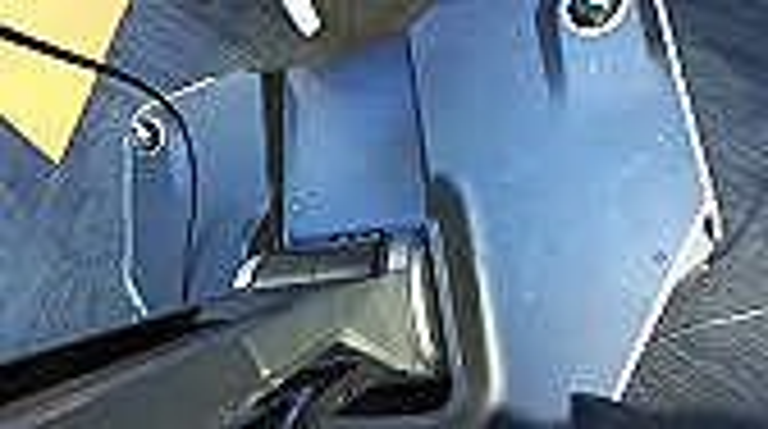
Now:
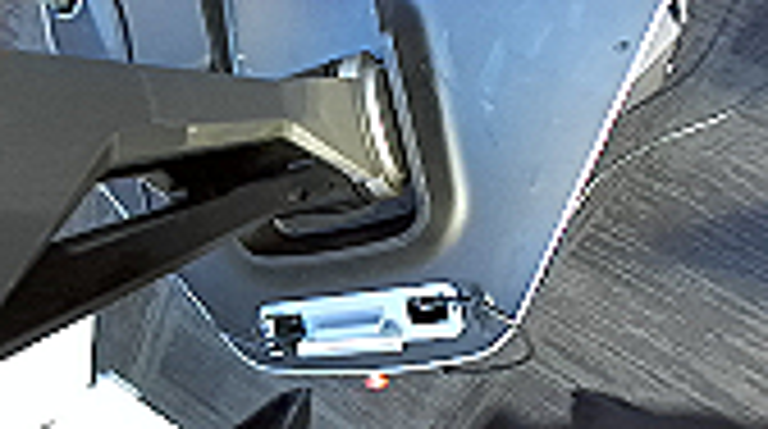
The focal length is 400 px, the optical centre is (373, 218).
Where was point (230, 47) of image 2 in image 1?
[286, 199]
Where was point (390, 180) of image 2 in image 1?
[427, 360]
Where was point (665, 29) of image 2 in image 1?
[701, 245]
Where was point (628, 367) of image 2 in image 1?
out of view
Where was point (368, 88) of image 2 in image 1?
[414, 277]
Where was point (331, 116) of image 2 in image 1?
[380, 312]
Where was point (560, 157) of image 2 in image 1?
[599, 353]
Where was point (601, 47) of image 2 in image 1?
[637, 255]
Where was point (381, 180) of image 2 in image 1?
[420, 364]
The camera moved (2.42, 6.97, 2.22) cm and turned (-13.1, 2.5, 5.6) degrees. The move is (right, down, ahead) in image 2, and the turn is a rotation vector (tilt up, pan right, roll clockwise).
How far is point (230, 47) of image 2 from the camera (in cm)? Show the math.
Same point in image 1: (286, 199)
Lens distortion: small
With the camera's turn undone = (286, 199) rotated by (13.1, -2.5, -5.6) degrees = (258, 114)
Disparity in y = 114 - 47 = 67 px
Pixels from centre = 114 - 218 = -104 px
Depth = (focal length * move down - pixels from centre * move ahead) / disparity = (400 * 6.97 - (-104) * 2.22) / 67 = (2788 - (-230.88)) / 67 = 3018.88 / 67 = 45.1 cm
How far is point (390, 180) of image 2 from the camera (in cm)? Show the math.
Same point in image 1: (427, 360)
Lens distortion: small
With the camera's turn undone = (427, 360) rotated by (13.1, -2.5, -5.6) degrees = (416, 258)
Disparity in y = 258 - 180 = 78 px
Pixels from centre = 258 - 218 = 40 px
Depth = (focal length * move down - pixels from centre * move ahead) / disparity = (400 * 6.97 - 40 * 2.22) / 78 = (2788 - 88.8) / 78 = 2699.2 / 78 = 34.6 cm
